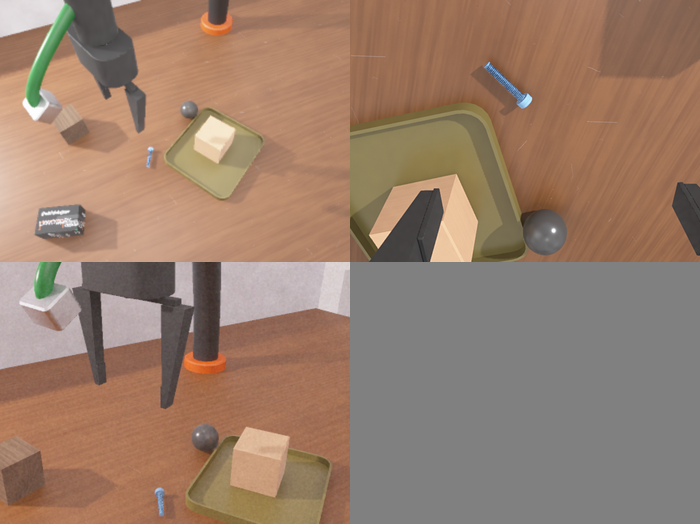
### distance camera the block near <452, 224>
approximately 274 millimeters

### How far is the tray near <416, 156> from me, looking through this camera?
approximately 299 millimeters

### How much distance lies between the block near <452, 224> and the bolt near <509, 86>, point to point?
approximately 113 millimeters

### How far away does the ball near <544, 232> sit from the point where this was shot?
approximately 300 millimeters

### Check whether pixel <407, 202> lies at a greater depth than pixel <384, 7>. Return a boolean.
true

